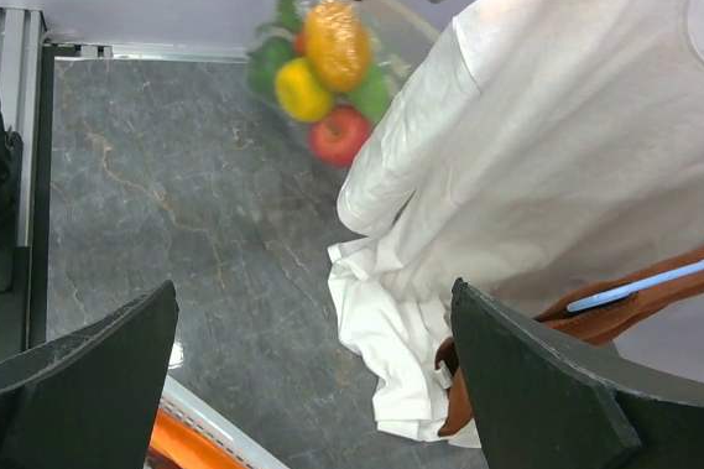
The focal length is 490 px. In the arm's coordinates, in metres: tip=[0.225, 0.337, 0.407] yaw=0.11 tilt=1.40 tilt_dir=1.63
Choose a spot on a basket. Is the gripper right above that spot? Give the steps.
Basket: pixel (177, 400)
Spot straight below the gripper: (218, 430)
Offset right in the picture ~ -0.035 m
Offset up in the picture ~ 0.022 m
Picture right, in the arm's axes = (cos(yaw), sin(yaw)) = (cos(0.11), sin(0.11)) = (0.994, 0.110)
Picture up, in the arm's axes = (-sin(yaw), cos(yaw)) = (-0.110, 0.994)
Move = offset right * picture right + offset up * picture up = -0.035 * (0.994, 0.110) + 0.022 * (-0.110, 0.994) = (-0.037, 0.018) m
Target = tip + move = (0.225, 0.337) + (-0.037, 0.018) = (0.188, 0.355) m
Length of the move = sqrt((-0.037)**2 + 0.018**2) = 0.041 m
Lined up (within 0.02 m)? 0.041 >= 0.02, so no
